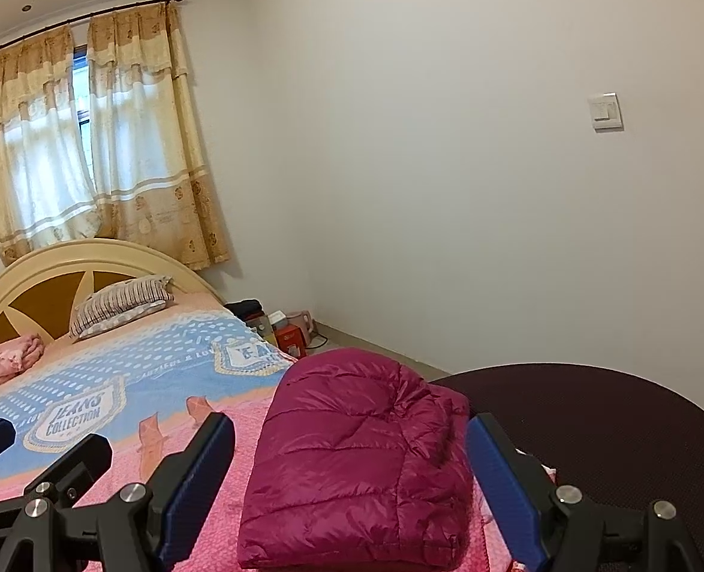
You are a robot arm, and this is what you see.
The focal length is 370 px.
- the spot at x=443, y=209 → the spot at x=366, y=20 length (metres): 0.9
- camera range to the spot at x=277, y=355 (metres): 0.8
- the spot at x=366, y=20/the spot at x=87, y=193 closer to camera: spot at x=366, y=20
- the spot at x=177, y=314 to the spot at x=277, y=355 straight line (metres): 0.9
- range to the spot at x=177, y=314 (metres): 1.5
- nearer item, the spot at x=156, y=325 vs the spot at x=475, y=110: spot at x=475, y=110
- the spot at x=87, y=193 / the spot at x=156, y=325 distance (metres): 1.1
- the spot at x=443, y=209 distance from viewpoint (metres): 1.3
